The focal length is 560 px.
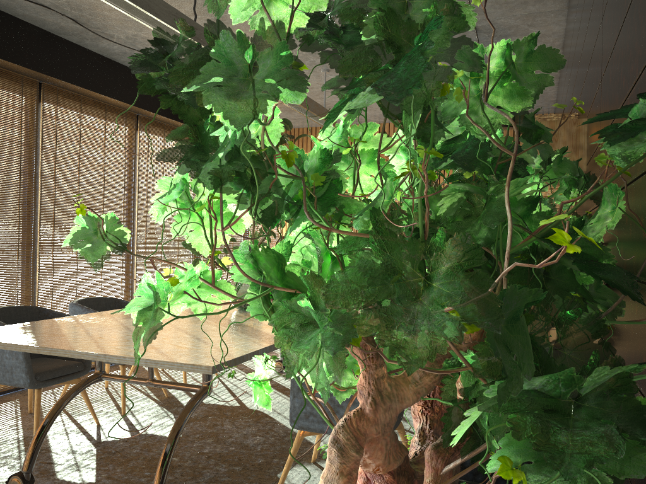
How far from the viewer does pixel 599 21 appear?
6.86 ft

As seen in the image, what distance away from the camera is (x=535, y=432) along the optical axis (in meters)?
0.41

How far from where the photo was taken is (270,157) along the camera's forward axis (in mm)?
628

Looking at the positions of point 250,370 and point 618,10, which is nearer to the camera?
point 618,10

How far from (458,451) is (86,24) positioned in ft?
18.6

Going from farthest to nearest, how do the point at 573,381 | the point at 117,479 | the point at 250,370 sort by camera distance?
the point at 250,370, the point at 117,479, the point at 573,381

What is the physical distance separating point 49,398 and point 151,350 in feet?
9.84

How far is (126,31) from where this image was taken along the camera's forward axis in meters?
5.35

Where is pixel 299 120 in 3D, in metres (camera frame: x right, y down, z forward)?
(-0.38, -1.97, 9.03)

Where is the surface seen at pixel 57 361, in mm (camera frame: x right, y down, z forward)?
(-2122, 954, 4465)

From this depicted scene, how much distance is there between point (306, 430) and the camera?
3227 millimetres

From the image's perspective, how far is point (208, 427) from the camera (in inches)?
177

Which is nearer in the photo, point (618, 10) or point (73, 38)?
point (618, 10)

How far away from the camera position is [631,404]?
417 millimetres

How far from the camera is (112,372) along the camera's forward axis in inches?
247

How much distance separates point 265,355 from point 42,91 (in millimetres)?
5292

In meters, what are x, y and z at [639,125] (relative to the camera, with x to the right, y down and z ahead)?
(0.30, -0.11, 0.53)

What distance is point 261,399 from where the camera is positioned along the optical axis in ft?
4.54

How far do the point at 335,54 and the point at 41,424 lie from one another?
3.32m

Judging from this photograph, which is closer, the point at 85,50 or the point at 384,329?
the point at 384,329

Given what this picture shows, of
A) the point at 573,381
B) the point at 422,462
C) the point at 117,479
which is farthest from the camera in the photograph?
the point at 117,479

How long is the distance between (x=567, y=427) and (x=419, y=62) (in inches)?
11.7

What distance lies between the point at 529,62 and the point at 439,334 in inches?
16.5
